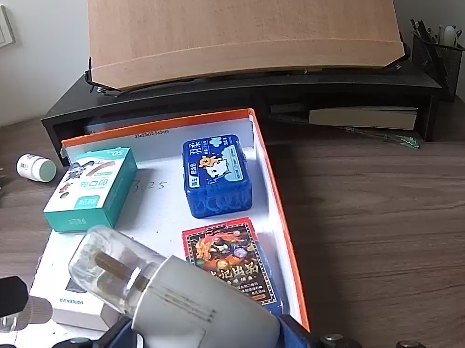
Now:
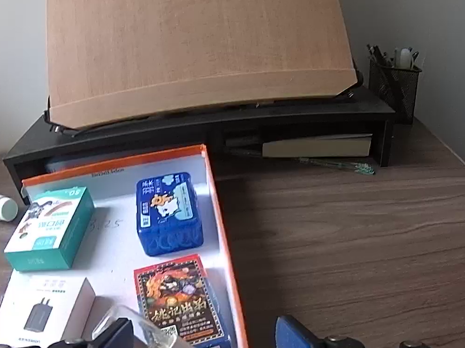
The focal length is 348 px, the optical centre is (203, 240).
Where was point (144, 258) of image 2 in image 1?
[191, 220]
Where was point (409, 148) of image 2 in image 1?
[452, 125]
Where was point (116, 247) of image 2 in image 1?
[161, 208]
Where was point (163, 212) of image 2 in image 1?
[212, 173]
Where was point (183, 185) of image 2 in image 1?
[232, 147]
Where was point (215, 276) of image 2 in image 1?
[266, 240]
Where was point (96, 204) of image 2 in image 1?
[139, 165]
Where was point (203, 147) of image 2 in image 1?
[250, 111]
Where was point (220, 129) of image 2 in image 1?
[264, 95]
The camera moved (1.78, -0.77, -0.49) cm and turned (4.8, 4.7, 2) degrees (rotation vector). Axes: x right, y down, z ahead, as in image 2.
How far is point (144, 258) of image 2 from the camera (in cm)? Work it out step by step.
Same point in image 1: (191, 220)
Lens distortion: small
With the camera's turn undone = (191, 220) rotated by (-4.8, -4.7, -2) degrees = (162, 250)
Disparity in x = 162 - 144 = 18 px
Pixels from centre = 162 - 203 = -41 px
Depth = (focal length × move right - pixels from centre × move ahead) / disparity = (348 × 1.78 - (-41) × (-0.49)) / 18 = (619.44 - 20.09) / 18 = 599.35 / 18 = 33.3 cm
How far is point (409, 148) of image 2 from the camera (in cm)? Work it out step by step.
Same point in image 1: (452, 125)
Lens distortion: too large to triangulate
Estimated depth ≈ 42.3 cm
